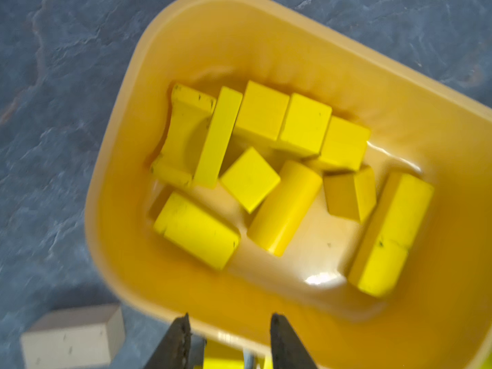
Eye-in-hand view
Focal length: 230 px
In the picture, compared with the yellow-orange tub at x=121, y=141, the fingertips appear lower.
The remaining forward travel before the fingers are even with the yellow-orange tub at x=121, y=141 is 6.1 cm.
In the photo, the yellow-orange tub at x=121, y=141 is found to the left of the gripper.
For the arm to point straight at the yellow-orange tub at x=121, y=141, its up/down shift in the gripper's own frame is 5.9 cm up.
